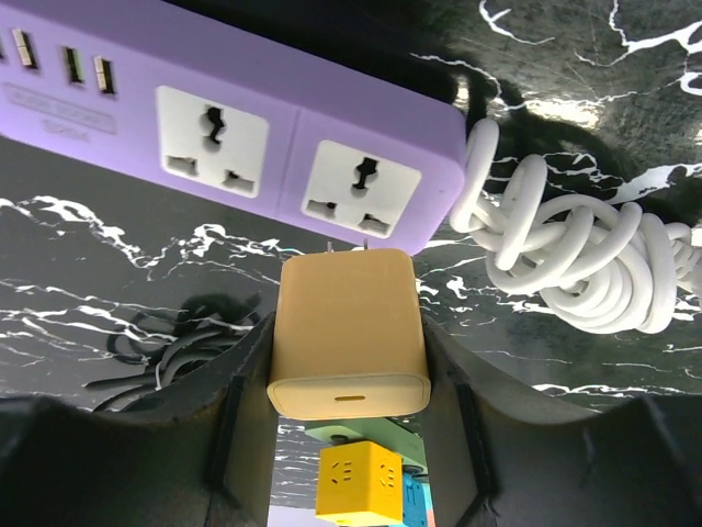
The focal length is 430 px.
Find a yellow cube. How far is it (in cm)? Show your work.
Position in the image: (359, 485)
Edge pixels: (318, 483), (402, 483)
Size in the image = 402 − 318 = 84 px
True size ≈ 7.7 cm
Depth = focal length × true size ÷ size in the image = 430 × 7.7 ÷ 84 = 39.4 cm
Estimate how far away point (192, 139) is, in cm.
14.2
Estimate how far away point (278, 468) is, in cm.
62.3
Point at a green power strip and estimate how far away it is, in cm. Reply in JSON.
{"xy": [384, 433], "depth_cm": 41.8}
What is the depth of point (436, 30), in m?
0.14
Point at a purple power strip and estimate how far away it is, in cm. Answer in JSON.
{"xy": [313, 101], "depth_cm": 13.4}
